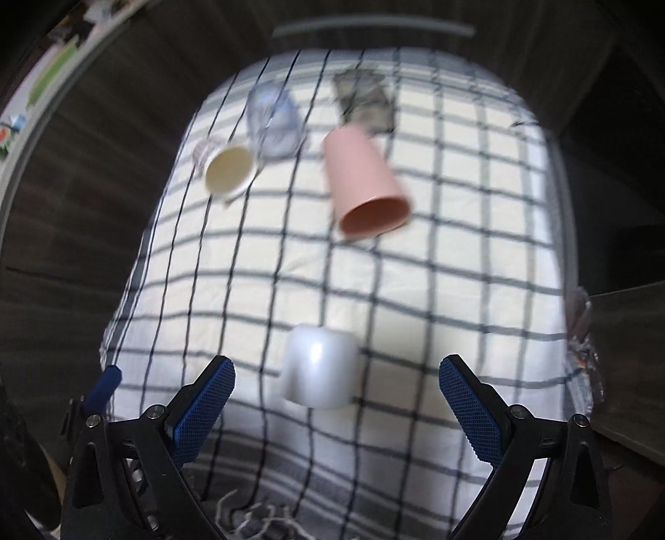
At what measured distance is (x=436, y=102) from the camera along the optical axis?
10.65 inches

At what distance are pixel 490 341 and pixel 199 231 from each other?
0.38 m

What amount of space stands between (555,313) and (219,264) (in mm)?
405

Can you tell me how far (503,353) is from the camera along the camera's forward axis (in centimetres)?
21.9

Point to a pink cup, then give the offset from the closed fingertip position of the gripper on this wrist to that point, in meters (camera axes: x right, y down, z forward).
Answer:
(364, 183), offset (0.022, -0.122, 0.072)

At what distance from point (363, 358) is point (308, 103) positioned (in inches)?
14.01

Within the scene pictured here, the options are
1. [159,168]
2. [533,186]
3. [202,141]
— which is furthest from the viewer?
[159,168]

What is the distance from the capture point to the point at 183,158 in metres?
0.34

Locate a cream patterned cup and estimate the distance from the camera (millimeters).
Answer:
[229, 169], 271 millimeters

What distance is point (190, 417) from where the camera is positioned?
68mm

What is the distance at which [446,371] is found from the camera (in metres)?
0.10

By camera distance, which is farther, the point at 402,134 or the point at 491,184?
the point at 402,134

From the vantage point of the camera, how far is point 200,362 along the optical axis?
0.916ft

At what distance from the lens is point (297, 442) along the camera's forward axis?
0.26 meters

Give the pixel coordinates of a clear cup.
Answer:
(274, 121)

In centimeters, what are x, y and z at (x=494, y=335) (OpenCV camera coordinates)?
(16.1, 5.1, 22.4)

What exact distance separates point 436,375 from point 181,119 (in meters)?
1.08

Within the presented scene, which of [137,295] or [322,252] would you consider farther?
[137,295]

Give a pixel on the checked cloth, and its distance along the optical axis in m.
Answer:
[457,258], 0.243 m

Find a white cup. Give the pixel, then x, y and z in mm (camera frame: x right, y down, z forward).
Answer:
[318, 366], at (-14, 63, 195)

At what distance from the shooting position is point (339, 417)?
24.3cm

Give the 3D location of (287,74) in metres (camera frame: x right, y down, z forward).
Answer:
(-0.086, -0.369, 0.330)

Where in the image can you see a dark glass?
(364, 102)
